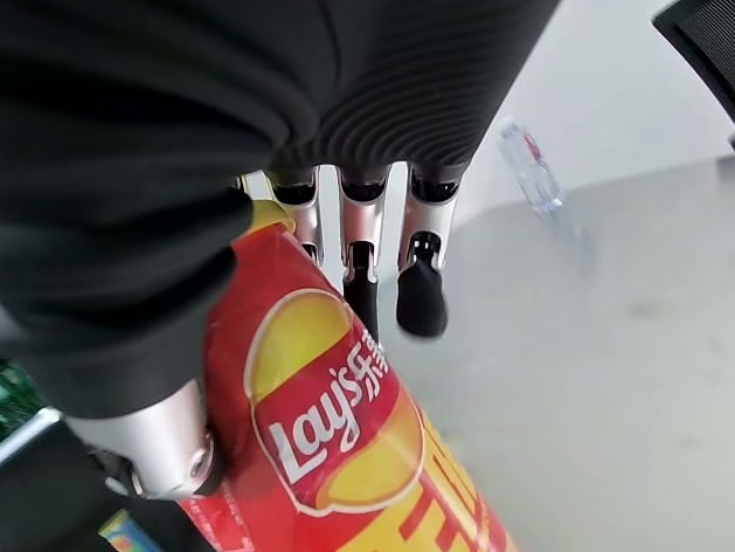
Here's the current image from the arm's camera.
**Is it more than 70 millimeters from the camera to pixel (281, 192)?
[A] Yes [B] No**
[A] Yes

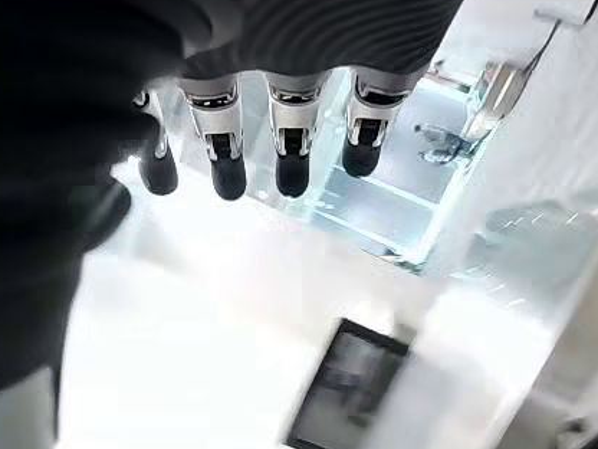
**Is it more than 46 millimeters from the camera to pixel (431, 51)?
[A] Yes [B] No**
[A] Yes

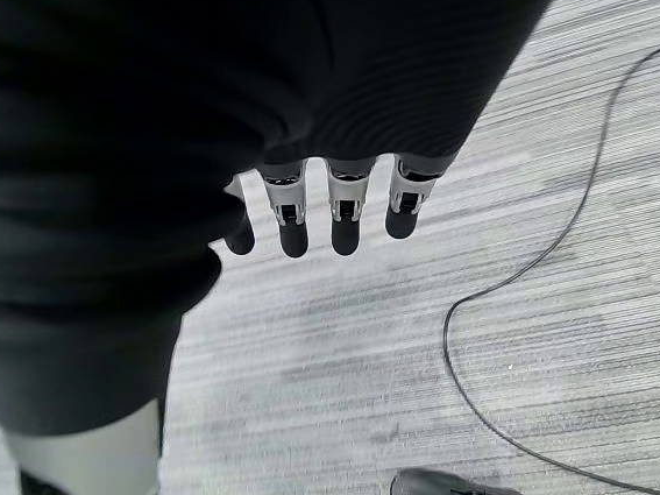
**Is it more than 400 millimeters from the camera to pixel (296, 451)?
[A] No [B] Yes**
[B] Yes

